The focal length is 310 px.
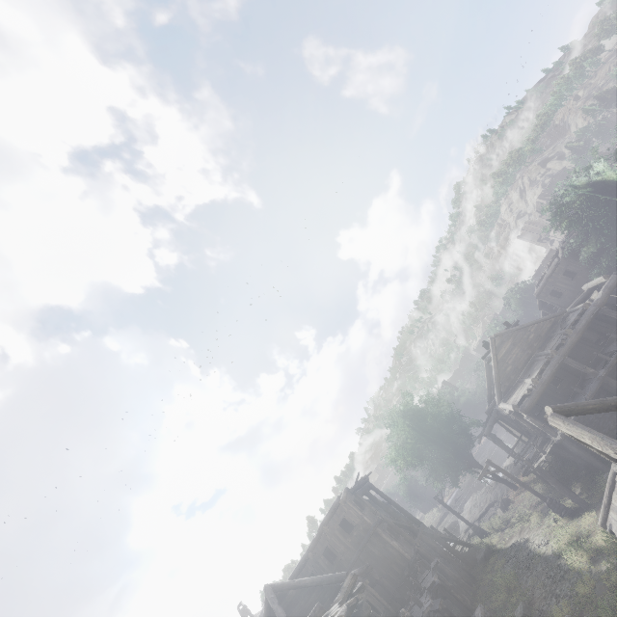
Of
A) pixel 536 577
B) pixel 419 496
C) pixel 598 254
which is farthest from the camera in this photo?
pixel 419 496

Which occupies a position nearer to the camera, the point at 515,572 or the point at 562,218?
the point at 515,572

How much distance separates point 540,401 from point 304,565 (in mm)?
20568

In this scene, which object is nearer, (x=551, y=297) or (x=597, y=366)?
(x=597, y=366)

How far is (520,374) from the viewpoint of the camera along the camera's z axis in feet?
75.9

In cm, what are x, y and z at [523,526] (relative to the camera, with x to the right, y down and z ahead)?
(1549, 1577, 2228)

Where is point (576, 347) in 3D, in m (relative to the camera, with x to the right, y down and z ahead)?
(19.17, 2.79, 22.03)

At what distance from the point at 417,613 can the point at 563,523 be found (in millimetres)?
10697

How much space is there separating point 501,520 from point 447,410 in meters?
9.18

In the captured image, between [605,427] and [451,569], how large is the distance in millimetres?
13863

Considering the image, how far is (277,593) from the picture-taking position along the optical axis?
59.8ft

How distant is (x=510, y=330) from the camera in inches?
953

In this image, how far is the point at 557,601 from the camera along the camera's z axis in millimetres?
13844

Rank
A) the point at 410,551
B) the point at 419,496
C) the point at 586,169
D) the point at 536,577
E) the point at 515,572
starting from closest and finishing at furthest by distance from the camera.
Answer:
the point at 536,577 < the point at 515,572 < the point at 410,551 < the point at 586,169 < the point at 419,496

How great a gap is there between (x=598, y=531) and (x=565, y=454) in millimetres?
7947

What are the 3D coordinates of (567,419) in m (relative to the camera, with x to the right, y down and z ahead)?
(8.38, 3.60, 9.98)

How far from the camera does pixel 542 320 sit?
23.5 metres

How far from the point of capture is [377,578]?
1825 cm

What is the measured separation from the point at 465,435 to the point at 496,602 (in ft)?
44.7

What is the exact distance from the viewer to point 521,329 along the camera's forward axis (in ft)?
78.7

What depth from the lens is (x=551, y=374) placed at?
20203 mm

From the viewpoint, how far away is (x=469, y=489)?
5644cm

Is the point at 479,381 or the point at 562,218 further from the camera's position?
the point at 479,381
